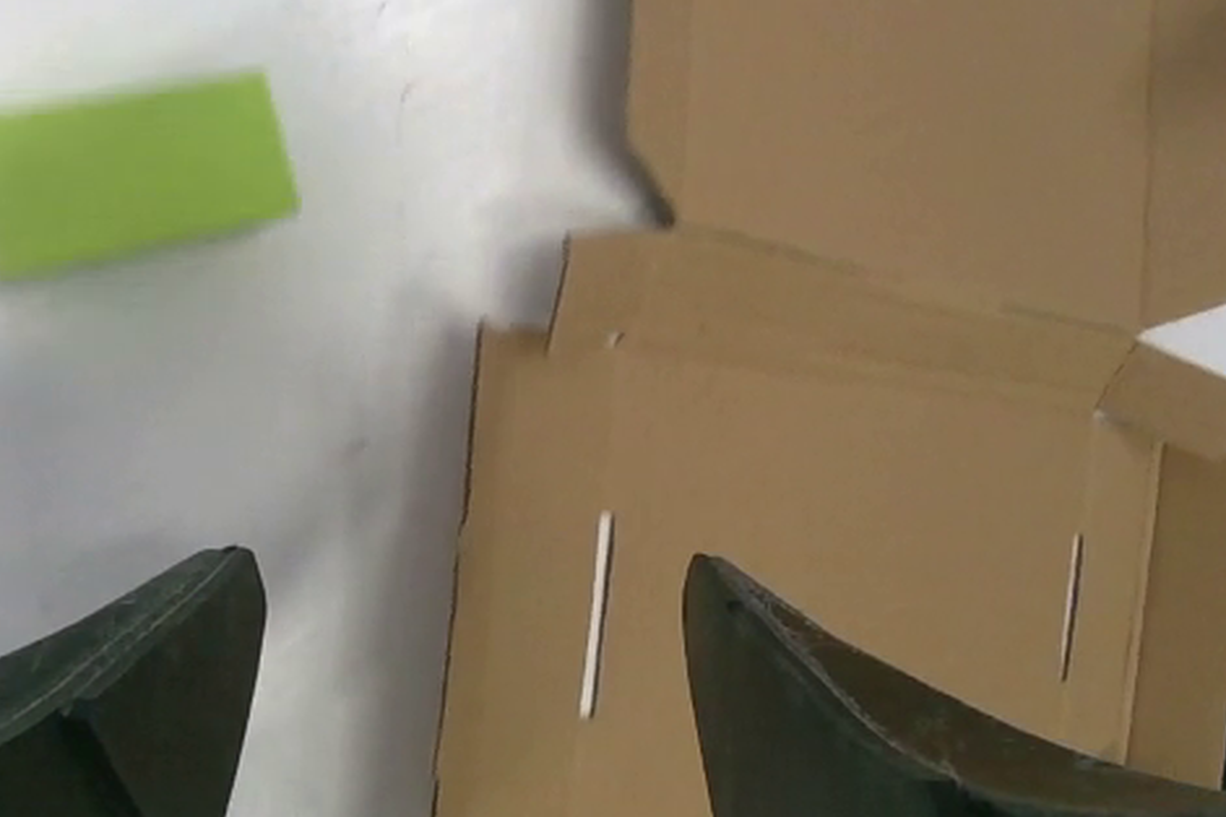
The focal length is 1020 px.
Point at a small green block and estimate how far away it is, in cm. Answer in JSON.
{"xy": [115, 175], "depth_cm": 16.2}
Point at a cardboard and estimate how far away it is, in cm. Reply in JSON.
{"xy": [938, 97], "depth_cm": 28.8}
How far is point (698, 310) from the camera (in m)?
0.251
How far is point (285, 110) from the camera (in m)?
0.199
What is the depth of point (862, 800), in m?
0.074
